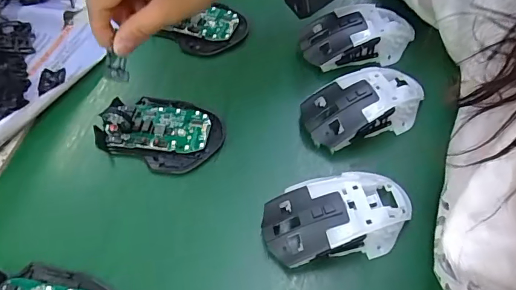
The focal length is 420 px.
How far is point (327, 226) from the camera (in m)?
0.302
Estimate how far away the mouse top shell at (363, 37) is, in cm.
41.3
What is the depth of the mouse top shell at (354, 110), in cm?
36.9
